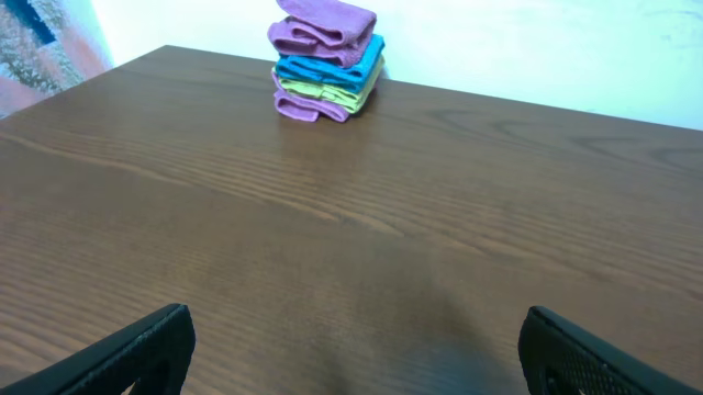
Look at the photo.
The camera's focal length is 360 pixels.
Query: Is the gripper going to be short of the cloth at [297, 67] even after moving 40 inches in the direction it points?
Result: No.
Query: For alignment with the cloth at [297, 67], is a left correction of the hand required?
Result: Yes.
